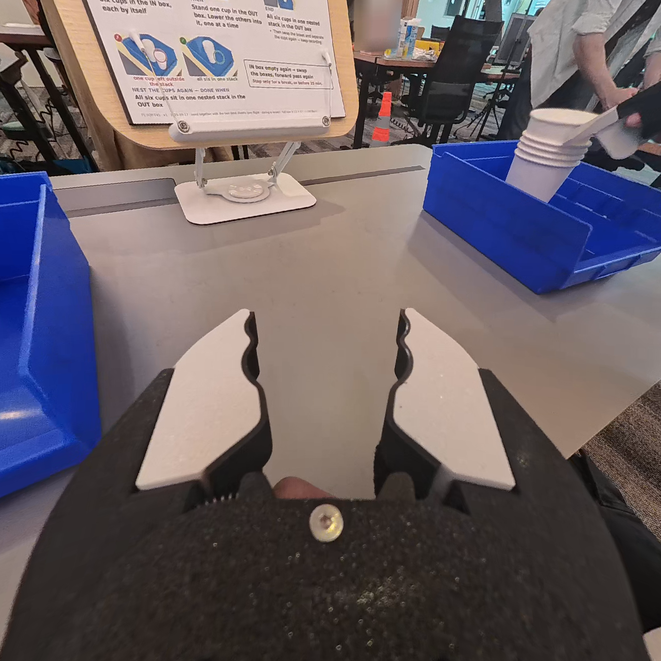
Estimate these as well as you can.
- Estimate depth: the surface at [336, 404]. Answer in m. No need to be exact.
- 0.25 metres
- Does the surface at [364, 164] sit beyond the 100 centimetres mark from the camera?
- no
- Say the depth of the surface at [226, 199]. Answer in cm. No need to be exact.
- 49 centimetres
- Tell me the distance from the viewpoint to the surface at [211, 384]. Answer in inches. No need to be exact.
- 3 inches
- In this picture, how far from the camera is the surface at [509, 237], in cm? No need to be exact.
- 38 centimetres
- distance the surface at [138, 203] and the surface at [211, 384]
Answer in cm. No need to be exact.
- 53 centimetres
